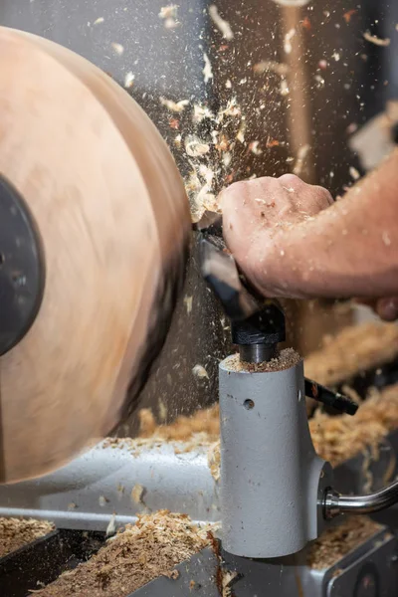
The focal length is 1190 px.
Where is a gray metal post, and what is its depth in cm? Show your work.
Pixel: (268, 463)
Edges: (260, 373), (274, 556)
Size in the image = sqrt((274 - 260)^2 + (556 - 373)^2) = 184 px
Actual size: about 14.0 cm
Distance = focal length * actual size / size in the image = 1190 * 14.0 / 184 = 90.5 cm
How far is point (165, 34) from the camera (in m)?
1.18
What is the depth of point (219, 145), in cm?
121.3
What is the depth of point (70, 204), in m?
0.84
